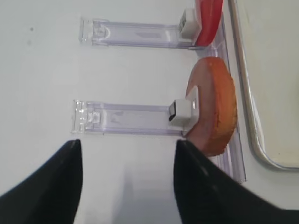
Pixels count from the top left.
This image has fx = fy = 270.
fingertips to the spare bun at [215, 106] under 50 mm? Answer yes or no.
no

